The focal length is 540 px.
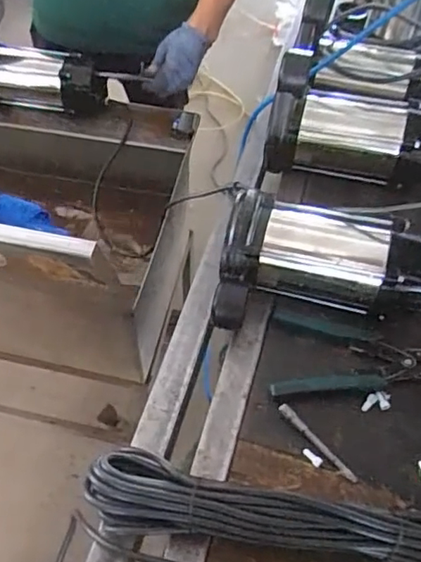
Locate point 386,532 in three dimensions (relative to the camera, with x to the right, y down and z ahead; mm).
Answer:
(147, 210, 450)

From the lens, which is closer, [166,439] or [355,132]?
[166,439]

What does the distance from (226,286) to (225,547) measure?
10.42 inches

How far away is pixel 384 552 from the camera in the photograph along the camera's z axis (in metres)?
0.447

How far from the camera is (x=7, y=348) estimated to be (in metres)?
0.965

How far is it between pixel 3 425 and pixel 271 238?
3.099 ft

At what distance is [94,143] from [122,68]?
14.8 centimetres

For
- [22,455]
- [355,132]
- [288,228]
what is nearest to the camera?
[288,228]

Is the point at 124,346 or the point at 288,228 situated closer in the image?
the point at 288,228

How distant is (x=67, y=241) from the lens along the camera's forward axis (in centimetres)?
56.4

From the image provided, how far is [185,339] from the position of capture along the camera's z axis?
2.034 ft

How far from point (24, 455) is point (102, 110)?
80.8 cm

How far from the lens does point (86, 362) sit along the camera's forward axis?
94.5 cm

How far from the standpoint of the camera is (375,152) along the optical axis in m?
0.747

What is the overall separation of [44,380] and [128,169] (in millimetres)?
647

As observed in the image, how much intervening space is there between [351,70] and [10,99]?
2.055 ft

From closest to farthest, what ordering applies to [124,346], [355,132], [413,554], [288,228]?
[413,554]
[288,228]
[355,132]
[124,346]

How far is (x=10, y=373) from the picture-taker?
141.0 centimetres

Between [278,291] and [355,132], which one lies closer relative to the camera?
[278,291]

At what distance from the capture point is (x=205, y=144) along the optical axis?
2005mm

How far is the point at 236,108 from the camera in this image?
2156 mm

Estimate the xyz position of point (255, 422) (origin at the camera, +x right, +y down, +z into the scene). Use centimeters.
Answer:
(4.6, 14.7, 55.6)

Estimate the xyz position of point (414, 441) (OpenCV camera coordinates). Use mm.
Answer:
(207, 165, 556)
